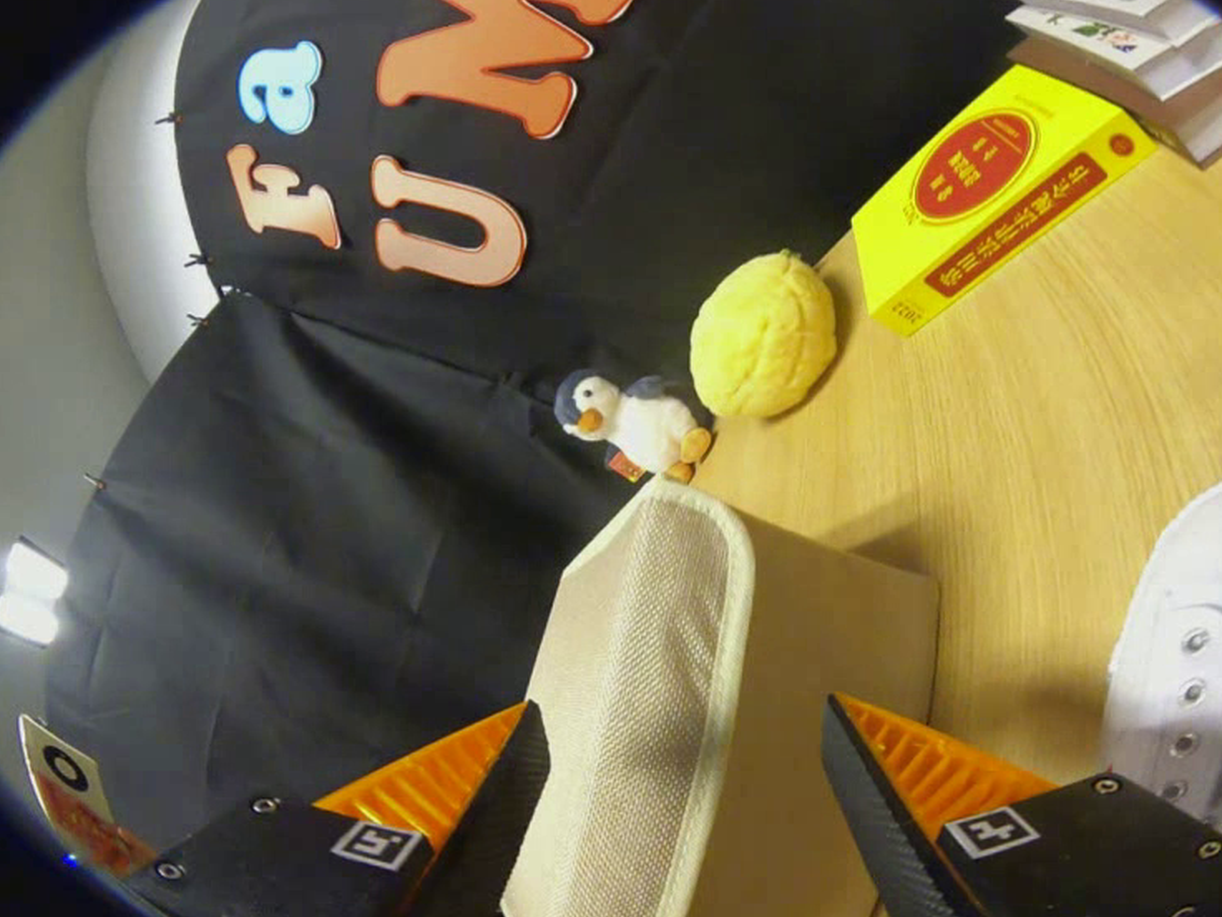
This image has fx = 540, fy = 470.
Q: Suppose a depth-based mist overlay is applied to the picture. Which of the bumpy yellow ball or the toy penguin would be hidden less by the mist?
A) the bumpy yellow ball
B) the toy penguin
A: A
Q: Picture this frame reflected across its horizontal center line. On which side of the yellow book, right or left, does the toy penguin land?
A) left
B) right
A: A
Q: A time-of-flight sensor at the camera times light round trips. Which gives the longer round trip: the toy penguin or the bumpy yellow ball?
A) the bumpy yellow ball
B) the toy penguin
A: B
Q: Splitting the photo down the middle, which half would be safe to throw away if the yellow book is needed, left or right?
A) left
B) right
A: A
